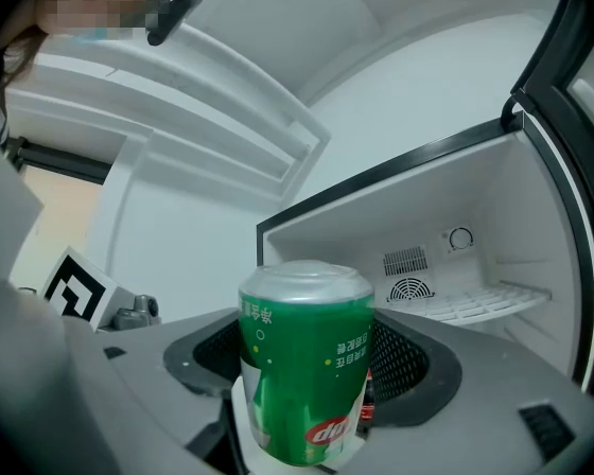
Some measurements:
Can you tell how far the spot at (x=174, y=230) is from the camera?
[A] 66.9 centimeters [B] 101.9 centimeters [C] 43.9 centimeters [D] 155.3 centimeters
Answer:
[A]
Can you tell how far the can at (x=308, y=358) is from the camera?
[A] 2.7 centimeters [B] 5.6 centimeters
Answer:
[B]
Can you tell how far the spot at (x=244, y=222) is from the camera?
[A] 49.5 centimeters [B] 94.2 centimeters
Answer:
[B]
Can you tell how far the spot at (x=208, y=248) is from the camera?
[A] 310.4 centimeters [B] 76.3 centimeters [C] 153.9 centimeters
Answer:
[B]
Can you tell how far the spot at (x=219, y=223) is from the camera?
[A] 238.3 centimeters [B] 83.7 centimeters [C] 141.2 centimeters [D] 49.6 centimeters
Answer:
[B]
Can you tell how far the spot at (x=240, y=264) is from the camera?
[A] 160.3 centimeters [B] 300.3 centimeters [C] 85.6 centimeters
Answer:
[C]
